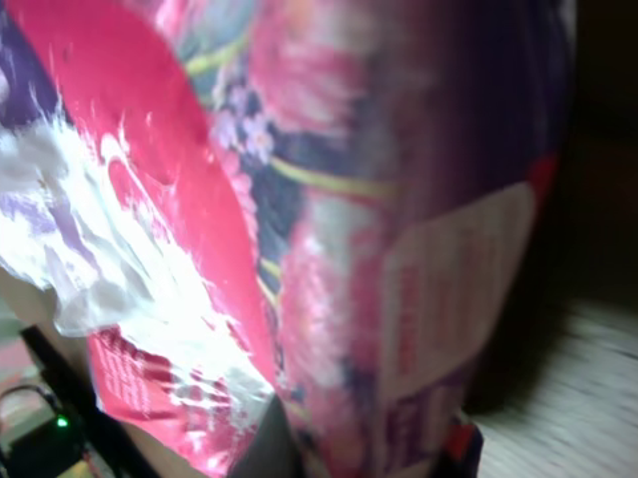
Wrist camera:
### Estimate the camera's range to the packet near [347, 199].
5.9 cm

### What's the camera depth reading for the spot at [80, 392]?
52.7 cm

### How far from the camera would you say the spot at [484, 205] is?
6.0 cm

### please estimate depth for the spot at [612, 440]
9.0 cm

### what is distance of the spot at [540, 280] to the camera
8.7 cm

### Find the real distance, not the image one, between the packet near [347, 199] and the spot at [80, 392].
58.4 cm

